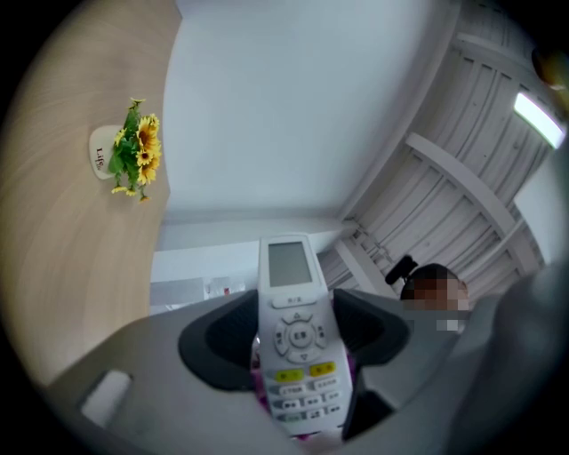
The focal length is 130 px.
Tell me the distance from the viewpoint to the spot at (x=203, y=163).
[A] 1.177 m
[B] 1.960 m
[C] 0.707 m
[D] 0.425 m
C
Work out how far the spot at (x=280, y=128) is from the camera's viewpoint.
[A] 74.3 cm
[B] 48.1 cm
A
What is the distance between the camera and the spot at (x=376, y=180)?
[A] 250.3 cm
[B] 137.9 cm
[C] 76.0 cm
B
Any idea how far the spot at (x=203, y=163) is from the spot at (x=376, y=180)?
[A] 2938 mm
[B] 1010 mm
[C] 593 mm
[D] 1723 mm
D
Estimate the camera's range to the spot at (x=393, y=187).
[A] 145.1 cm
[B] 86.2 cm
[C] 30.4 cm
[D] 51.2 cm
A
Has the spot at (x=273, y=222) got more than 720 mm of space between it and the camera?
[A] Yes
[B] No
A
